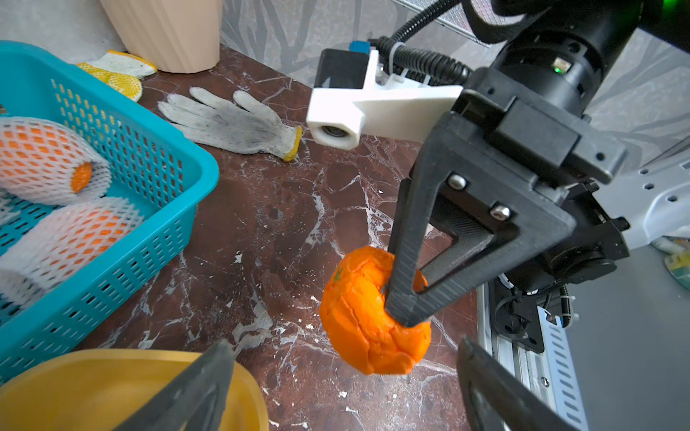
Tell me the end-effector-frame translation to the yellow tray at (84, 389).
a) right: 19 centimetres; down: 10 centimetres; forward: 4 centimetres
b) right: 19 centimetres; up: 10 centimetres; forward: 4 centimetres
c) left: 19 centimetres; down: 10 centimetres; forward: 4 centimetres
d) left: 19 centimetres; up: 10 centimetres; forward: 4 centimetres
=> c) left: 19 centimetres; down: 10 centimetres; forward: 4 centimetres
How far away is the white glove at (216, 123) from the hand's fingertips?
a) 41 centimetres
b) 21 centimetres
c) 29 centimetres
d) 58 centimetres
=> a) 41 centimetres
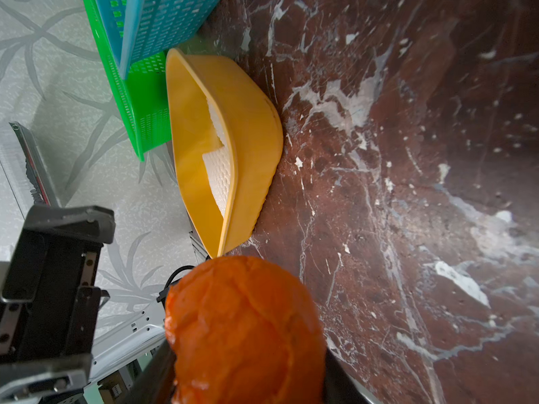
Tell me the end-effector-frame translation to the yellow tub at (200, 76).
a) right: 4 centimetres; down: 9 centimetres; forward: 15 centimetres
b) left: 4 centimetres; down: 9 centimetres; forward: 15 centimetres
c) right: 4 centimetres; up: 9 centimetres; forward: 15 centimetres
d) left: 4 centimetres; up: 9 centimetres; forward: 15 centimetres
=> d) left: 4 centimetres; up: 9 centimetres; forward: 15 centimetres
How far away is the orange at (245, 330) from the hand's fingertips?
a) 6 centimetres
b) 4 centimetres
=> b) 4 centimetres
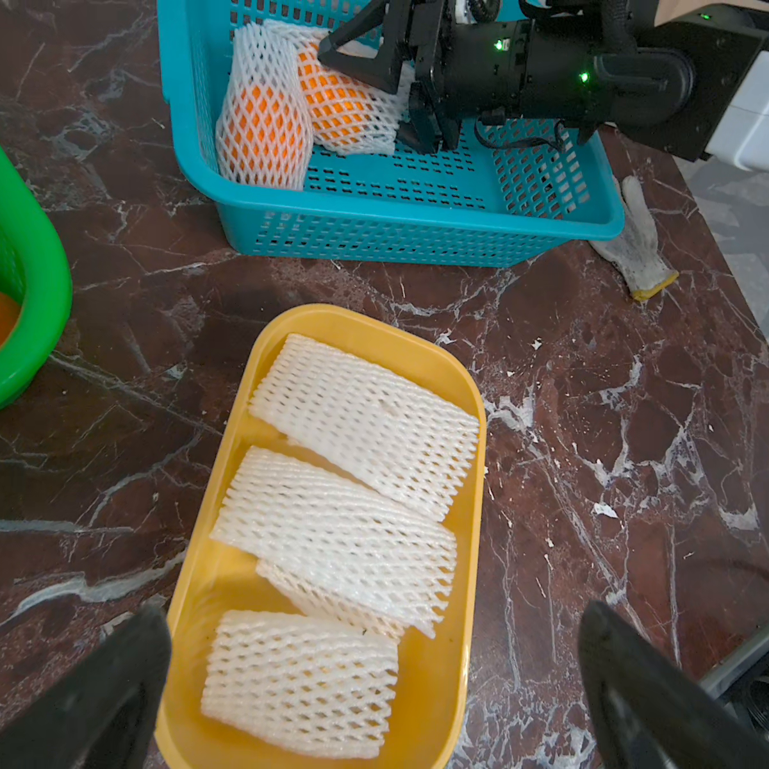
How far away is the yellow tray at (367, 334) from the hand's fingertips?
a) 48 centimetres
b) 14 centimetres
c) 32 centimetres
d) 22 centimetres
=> d) 22 centimetres
